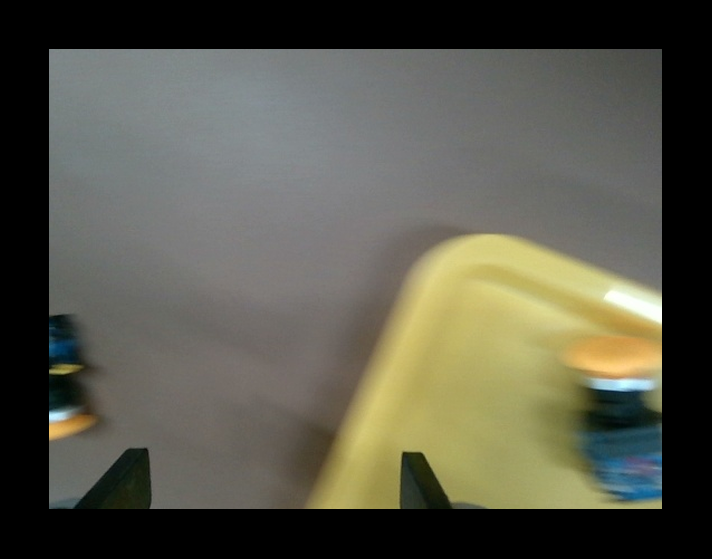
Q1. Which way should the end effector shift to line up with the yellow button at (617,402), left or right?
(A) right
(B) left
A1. A

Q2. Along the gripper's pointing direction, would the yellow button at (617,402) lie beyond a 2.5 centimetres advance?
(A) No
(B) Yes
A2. B

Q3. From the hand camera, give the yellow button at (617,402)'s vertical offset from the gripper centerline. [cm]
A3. Up 0.5 centimetres

